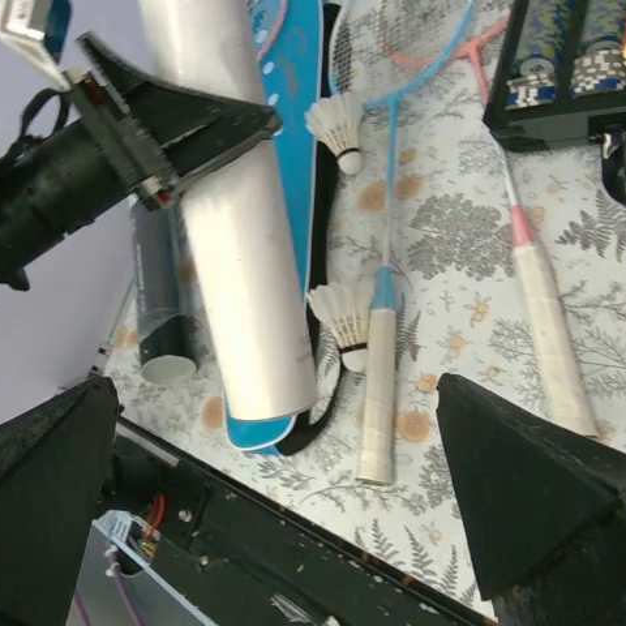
Can you tell if your hand is to the right of the long white tube @ [197, 29]?
A) Yes B) No
A

Along the gripper's pointing axis, does a displacement of 700 millimetres leave the fingertips short of the plane level with the long white tube @ [197, 29]?
A) No B) Yes
A

